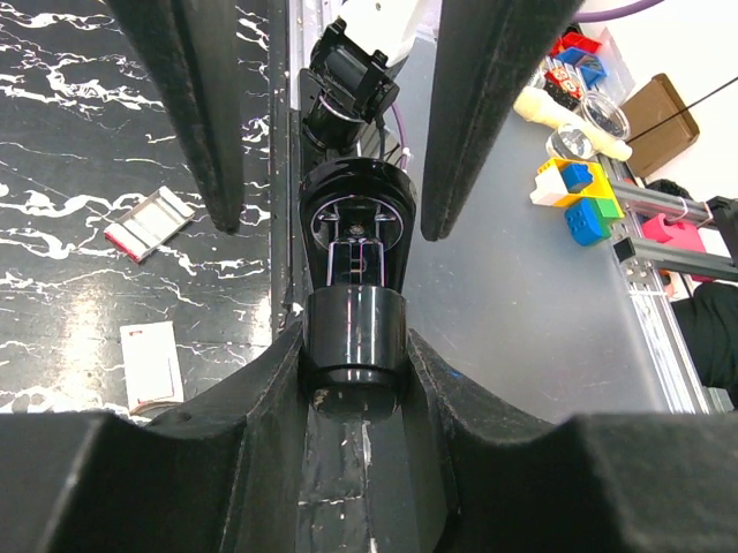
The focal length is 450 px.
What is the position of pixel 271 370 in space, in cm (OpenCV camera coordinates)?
(-2.0, 2.0, 9.9)

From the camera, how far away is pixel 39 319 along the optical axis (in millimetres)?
346

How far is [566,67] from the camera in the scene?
853mm

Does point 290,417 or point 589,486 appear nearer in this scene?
point 589,486

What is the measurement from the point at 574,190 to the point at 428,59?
0.980 feet

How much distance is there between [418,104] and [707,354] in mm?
591

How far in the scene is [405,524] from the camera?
0.227 feet

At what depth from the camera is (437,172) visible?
9.9cm

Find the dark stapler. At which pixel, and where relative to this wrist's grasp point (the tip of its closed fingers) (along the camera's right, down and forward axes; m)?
[358,230], offset (0.001, -0.033, -0.009)

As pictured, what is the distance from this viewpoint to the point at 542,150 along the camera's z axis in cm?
71.3

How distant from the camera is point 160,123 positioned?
0.461 m

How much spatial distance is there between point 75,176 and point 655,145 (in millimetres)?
2509

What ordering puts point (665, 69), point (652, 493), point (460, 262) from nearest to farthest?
point (652, 493)
point (460, 262)
point (665, 69)

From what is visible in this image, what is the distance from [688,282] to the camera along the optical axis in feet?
2.471

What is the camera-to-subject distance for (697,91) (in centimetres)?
205.0

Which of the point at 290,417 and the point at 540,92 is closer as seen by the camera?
the point at 290,417

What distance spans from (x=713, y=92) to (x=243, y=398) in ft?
8.608

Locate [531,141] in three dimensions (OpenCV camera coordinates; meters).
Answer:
(0.270, -0.220, 0.711)
